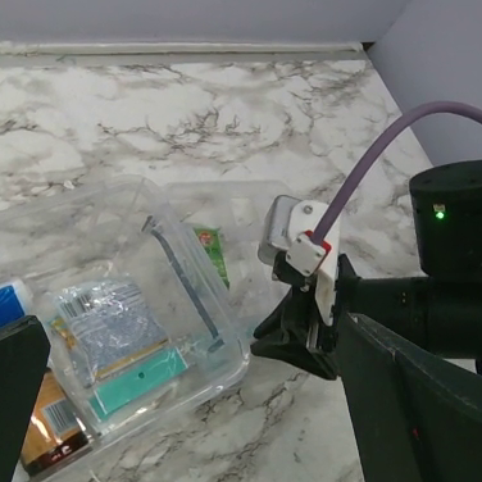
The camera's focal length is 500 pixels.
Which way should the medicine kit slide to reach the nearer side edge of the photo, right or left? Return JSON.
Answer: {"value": "left"}
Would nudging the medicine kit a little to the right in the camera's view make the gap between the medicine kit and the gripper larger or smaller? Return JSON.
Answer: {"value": "smaller"}
